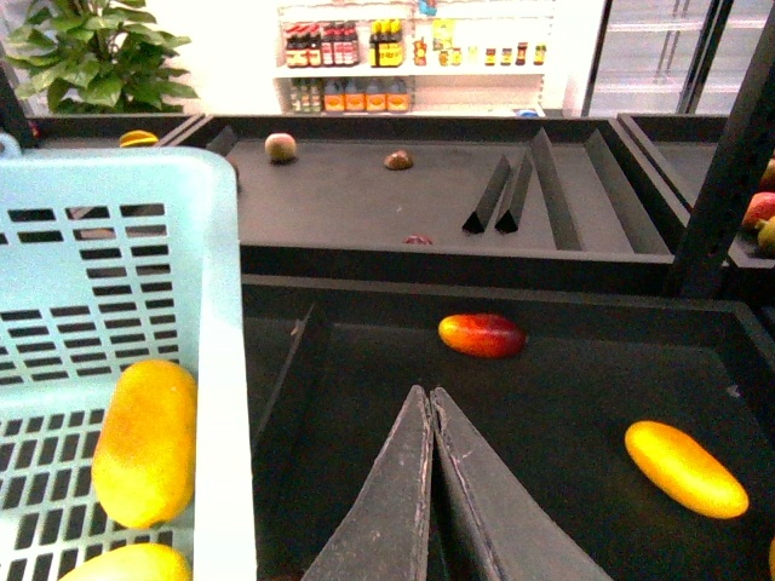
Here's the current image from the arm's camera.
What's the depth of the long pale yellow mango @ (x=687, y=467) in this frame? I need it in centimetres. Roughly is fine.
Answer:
about 50cm
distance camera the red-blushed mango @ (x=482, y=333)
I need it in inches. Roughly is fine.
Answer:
about 27in
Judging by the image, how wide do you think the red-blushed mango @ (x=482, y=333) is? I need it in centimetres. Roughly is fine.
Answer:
about 6cm
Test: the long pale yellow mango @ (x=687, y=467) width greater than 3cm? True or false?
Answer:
true
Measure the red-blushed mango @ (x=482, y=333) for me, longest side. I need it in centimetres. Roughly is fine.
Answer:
about 12cm
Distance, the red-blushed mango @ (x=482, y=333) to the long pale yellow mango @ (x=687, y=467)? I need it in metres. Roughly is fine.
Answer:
about 0.29m
